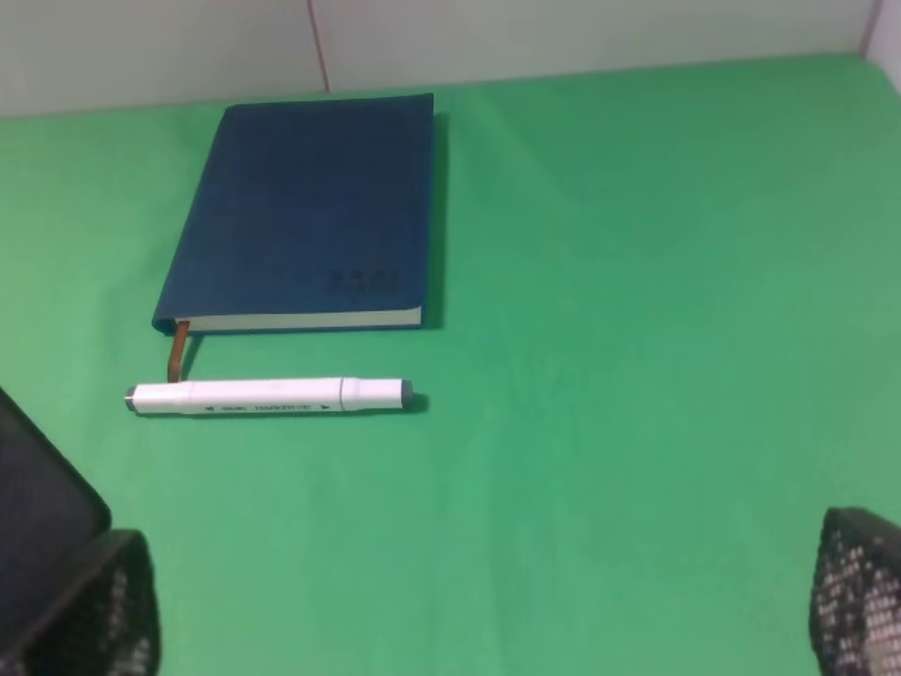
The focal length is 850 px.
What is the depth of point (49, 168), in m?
0.629
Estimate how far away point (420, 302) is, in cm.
48.4
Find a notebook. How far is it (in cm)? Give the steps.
Pixel: (304, 235)
Endpoints: (187, 216), (430, 210)
Size in the image = sqrt((430 - 187)^2 + (216 - 210)^2) = 243 px
True size: about 15.8 cm
Depth = focal length * true size / size in the image = 850 * 15.8 / 243 = 55.3 cm
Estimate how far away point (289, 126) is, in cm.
61.6
